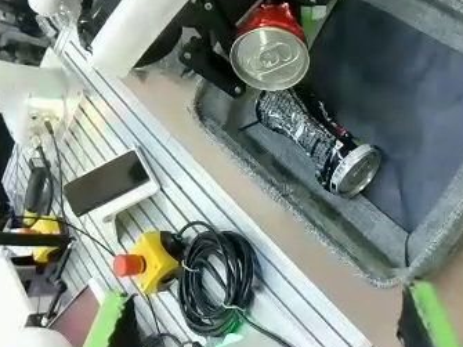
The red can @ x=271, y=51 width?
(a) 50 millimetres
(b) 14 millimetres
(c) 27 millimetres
a
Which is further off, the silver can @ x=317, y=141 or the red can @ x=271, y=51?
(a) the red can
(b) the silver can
b
